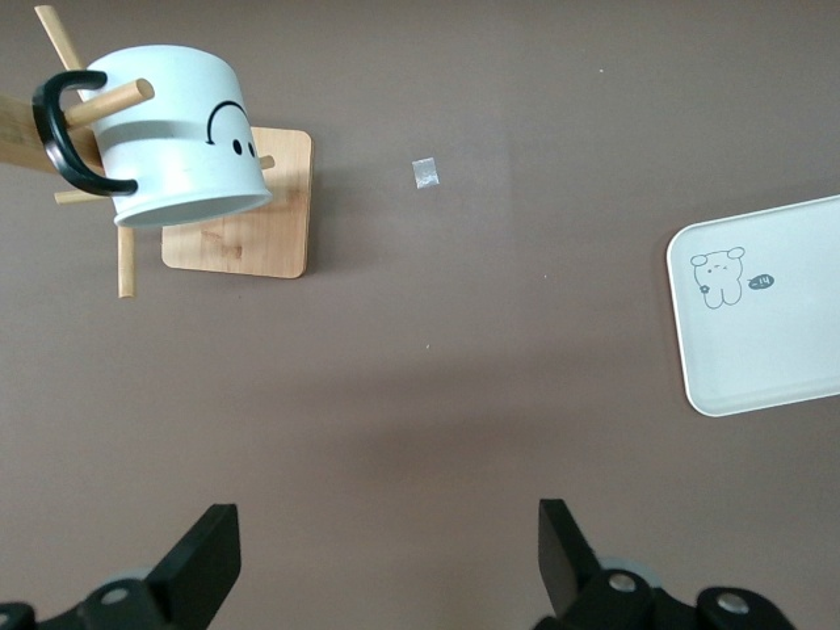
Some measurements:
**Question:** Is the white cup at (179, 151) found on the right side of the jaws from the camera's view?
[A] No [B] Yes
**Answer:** A

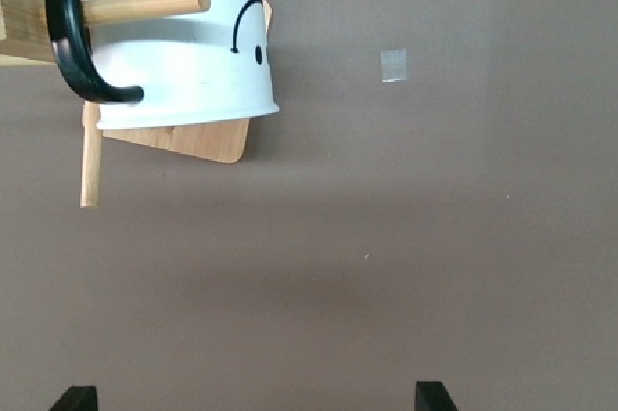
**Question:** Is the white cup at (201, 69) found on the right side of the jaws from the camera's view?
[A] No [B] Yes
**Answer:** A

